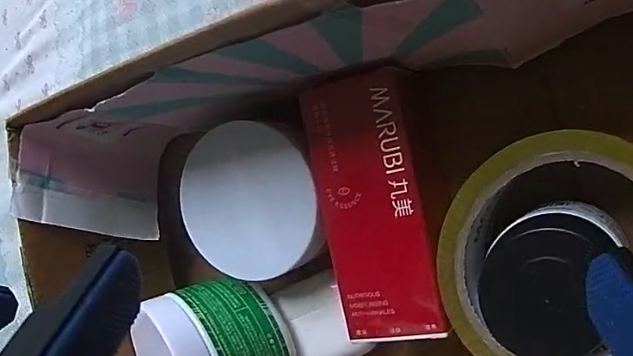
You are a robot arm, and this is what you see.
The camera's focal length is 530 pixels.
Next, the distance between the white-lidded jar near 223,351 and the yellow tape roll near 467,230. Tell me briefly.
Close to 11.3 cm.
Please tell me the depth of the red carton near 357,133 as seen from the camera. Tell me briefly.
Around 19.7 cm.
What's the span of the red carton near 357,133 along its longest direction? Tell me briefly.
Estimated 10.2 cm.
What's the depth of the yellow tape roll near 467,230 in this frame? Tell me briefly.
Roughly 17.9 cm from the viewpoint.
